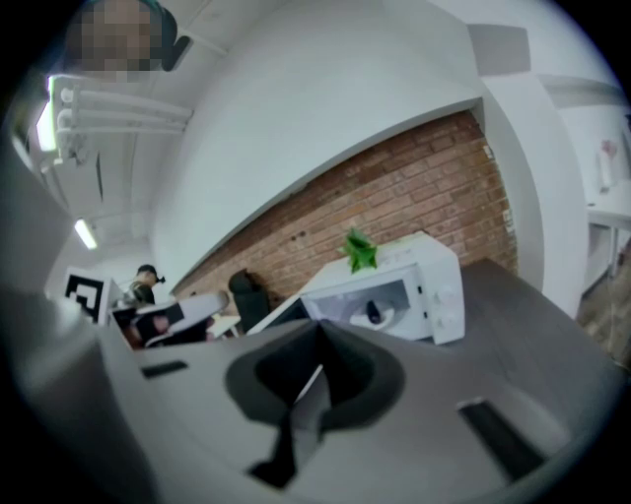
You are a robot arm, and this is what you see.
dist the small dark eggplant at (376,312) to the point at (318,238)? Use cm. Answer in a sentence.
The actual distance between the small dark eggplant at (376,312) and the point at (318,238) is close to 48.8 centimeters.
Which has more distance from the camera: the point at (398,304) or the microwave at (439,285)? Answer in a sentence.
Ranking the microwave at (439,285) and the point at (398,304) by depth, the farther comes out as the point at (398,304).
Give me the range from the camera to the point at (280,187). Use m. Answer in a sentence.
The camera is separated from the point at (280,187) by 0.673 meters.
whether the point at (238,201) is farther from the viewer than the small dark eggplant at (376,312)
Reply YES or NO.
YES
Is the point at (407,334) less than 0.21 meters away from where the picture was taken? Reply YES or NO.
NO
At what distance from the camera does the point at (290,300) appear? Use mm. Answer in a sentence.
The estimated depth of the point at (290,300) from the camera is 425 millimeters.
